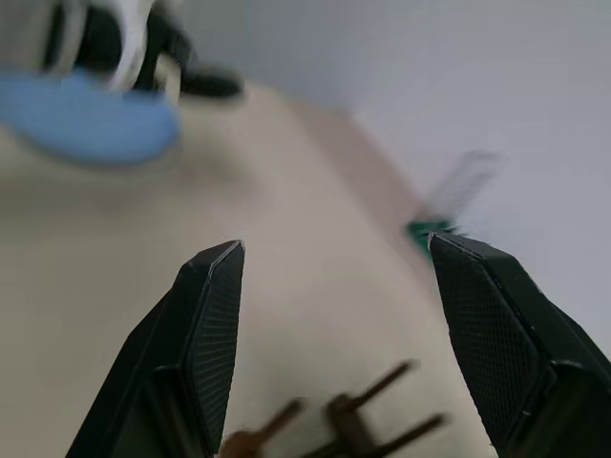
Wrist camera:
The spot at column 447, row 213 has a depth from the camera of 0.66 metres.
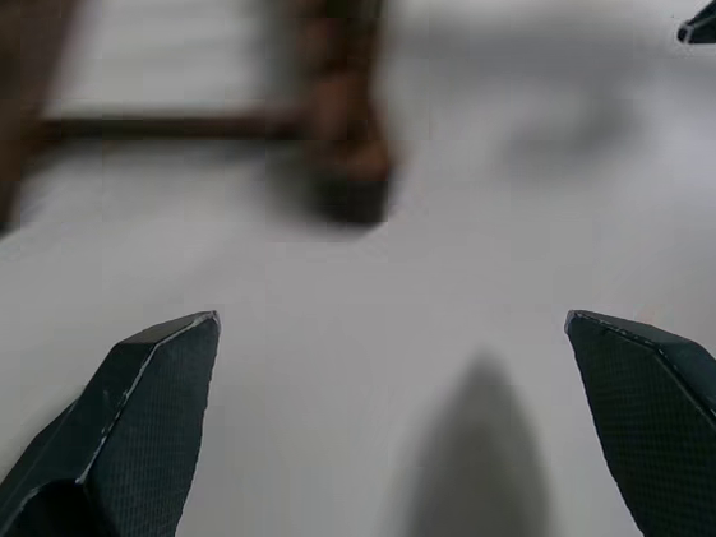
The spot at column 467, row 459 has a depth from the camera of 0.10 metres.
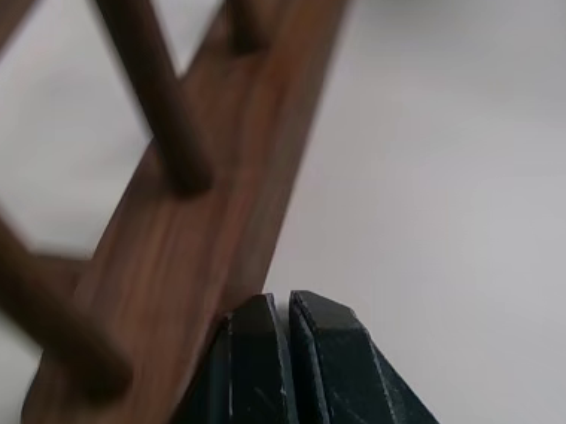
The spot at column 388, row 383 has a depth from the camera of 0.07 metres.
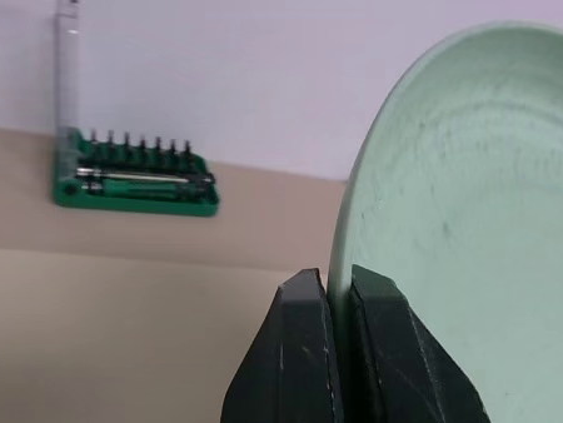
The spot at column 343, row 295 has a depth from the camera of 0.08 metres.
